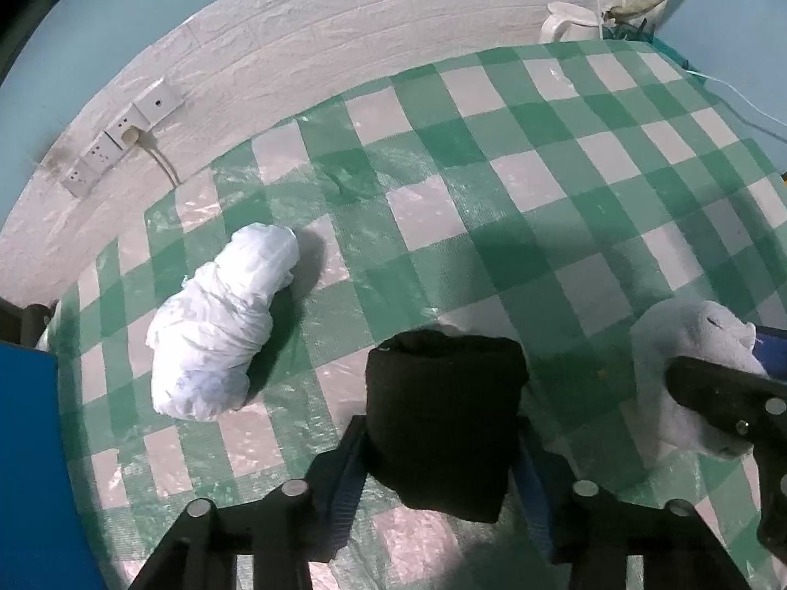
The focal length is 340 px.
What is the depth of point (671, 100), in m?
0.162
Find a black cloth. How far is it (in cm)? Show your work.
Pixel: (441, 395)
Edge pixels: (366, 411), (516, 433)
Size in pixels = √((516 - 366)² + (433 - 411)²) = 152 px
Actual size ≈ 5.0 cm
Distance from the camera = focal length · actual size / size in pixels = 340 · 5.0 / 152 = 11.2 cm
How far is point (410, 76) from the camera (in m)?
0.159
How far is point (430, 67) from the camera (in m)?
0.159
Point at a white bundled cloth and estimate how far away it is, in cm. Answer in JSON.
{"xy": [206, 333], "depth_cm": 10.6}
